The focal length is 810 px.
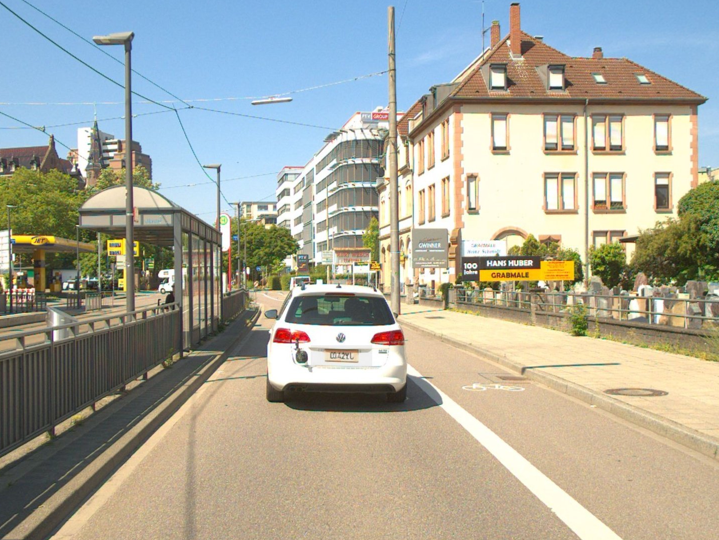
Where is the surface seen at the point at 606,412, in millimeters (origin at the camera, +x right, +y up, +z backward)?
(2950, -1619, -9783)

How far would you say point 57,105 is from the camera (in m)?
33.7

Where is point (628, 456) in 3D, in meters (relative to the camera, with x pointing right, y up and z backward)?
(2.40, -1.58, -7.30)

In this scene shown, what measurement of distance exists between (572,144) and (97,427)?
4500cm

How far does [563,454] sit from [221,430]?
3.36m

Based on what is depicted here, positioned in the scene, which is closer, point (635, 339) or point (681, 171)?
point (635, 339)

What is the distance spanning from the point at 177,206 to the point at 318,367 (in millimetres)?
7353

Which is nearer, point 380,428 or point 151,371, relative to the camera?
point 380,428

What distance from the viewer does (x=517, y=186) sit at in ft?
158

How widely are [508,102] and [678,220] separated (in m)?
16.0

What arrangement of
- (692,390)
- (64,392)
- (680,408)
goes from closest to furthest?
1. (64,392)
2. (680,408)
3. (692,390)

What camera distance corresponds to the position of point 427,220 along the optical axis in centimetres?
5459

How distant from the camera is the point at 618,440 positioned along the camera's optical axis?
7984 millimetres

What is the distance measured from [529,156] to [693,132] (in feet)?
34.3

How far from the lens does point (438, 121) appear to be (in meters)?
51.4

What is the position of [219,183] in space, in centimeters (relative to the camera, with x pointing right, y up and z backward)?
(-429, 253, -2467)

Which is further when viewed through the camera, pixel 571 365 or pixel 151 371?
pixel 571 365

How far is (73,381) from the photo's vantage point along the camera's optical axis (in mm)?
7780

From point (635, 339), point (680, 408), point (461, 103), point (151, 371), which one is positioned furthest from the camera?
point (461, 103)

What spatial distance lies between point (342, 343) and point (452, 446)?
1735 millimetres

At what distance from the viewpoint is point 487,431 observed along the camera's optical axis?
8.32 m

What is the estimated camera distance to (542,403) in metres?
10.3

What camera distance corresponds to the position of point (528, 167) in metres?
48.1
